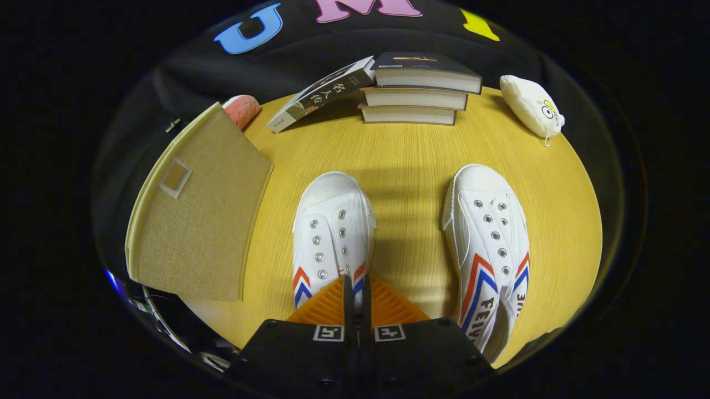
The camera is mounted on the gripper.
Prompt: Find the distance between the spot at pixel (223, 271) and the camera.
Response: From the viewpoint of this photo, the spot at pixel (223, 271) is 174mm away.

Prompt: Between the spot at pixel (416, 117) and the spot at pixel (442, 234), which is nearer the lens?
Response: Checking the spot at pixel (442, 234) against the spot at pixel (416, 117), the one with less depth is the spot at pixel (442, 234).

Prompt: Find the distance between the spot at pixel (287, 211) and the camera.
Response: Seen from the camera, the spot at pixel (287, 211) lies at a depth of 250mm.

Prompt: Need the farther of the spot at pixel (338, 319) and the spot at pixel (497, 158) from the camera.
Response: Out of the spot at pixel (338, 319) and the spot at pixel (497, 158), the one further from the camera is the spot at pixel (497, 158).

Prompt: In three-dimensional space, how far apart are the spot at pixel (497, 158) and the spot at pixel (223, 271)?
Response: The Euclidean distance from the spot at pixel (497, 158) to the spot at pixel (223, 271) measures 429mm.

